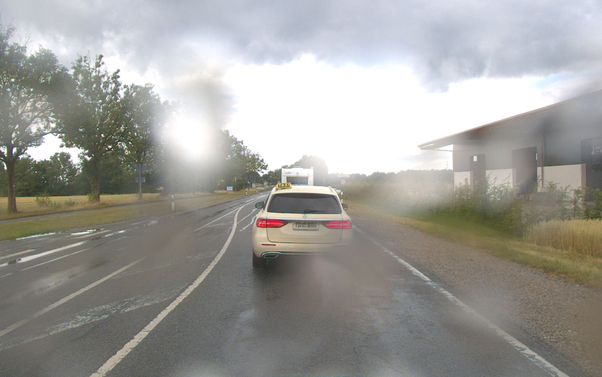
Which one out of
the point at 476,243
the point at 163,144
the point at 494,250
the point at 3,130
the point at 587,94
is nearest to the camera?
the point at 494,250

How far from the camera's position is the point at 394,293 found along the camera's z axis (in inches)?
299

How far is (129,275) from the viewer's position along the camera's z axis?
8.97m

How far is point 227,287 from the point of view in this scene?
7739 mm

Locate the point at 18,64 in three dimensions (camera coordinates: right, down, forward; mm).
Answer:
(-18269, -7661, 33942)

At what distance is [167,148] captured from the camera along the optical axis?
61.5 metres

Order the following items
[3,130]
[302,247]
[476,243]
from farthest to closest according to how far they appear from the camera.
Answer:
[3,130] → [476,243] → [302,247]

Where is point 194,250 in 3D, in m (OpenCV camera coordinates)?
(-2.49, 1.38, 12.29)

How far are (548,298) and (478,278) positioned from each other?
1516 mm

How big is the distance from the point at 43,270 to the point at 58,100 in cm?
2395

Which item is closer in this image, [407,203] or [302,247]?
[302,247]

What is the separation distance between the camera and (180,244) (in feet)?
43.7

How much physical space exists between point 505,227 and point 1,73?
28994 millimetres

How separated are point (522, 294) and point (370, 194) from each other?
152 feet

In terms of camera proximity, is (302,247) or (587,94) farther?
(587,94)

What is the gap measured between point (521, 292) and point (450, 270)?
1.87m

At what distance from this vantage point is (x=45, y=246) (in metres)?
14.5

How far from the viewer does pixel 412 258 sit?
11.5 metres

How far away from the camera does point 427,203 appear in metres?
30.6

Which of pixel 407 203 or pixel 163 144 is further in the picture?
pixel 163 144

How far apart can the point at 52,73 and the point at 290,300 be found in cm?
3100

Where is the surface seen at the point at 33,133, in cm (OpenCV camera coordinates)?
(-1709, -337, 3348)

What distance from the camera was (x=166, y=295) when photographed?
7.17m
